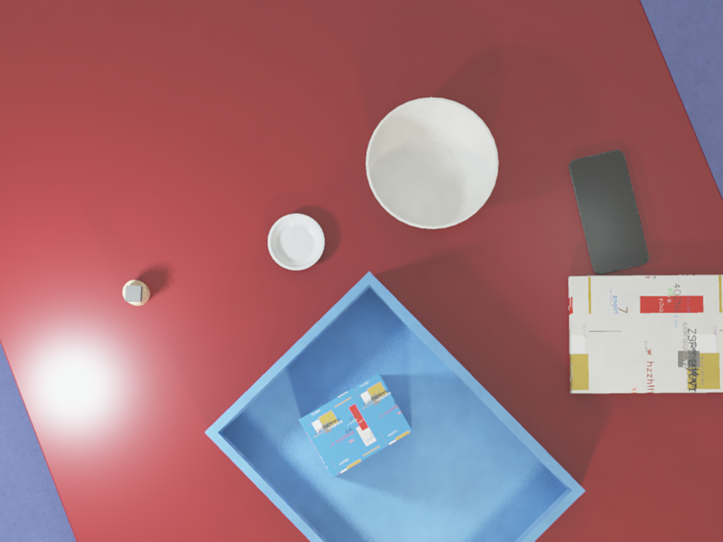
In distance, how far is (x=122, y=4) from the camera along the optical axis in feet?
8.960

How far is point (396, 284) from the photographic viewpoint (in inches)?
106.17

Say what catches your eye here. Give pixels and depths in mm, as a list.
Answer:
- box (355, 425): 2592 mm

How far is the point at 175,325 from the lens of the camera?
8.843 feet

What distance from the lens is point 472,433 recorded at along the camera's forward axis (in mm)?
2677

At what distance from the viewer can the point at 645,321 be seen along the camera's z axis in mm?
2664

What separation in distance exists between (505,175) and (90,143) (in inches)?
22.20

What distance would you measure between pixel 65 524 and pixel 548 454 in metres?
1.097

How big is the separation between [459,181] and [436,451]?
365 mm

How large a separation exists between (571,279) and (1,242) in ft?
2.520

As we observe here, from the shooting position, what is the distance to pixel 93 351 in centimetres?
269.3

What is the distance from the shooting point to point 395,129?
2.691 metres

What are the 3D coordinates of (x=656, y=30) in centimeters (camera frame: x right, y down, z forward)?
(50.7, -41.4, 344.3)

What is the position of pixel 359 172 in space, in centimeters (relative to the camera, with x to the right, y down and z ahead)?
(-0.3, -13.3, 270.9)

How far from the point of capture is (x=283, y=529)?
2672 mm
